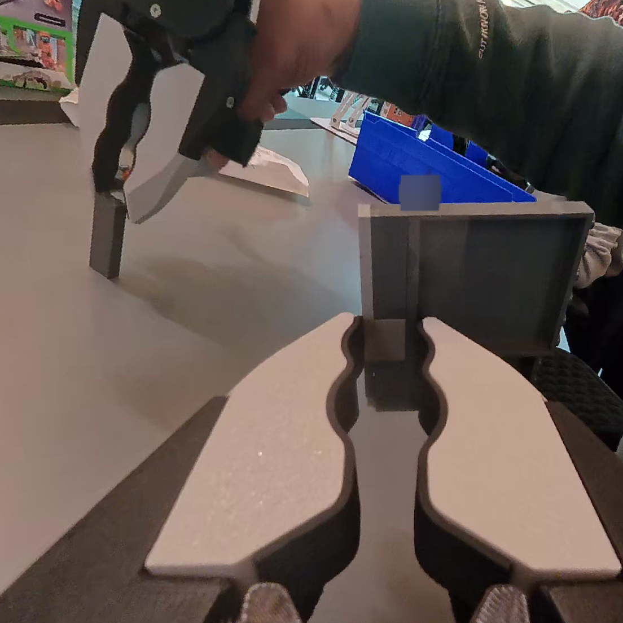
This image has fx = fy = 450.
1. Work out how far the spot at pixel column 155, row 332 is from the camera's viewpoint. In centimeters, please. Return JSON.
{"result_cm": 28.2}
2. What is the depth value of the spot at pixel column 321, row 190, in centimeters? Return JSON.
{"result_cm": 65.4}
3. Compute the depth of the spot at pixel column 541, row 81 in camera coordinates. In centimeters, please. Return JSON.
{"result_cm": 31.0}
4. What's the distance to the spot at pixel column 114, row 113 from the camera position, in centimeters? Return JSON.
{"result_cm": 27.9}
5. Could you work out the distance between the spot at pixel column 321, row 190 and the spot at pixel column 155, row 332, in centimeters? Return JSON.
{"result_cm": 42.5}
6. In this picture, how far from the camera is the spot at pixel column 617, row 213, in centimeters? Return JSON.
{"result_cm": 33.7}
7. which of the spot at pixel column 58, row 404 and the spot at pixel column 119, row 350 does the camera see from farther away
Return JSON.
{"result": "spot at pixel column 119, row 350"}
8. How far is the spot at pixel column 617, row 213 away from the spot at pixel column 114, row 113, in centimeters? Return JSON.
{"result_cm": 35.4}
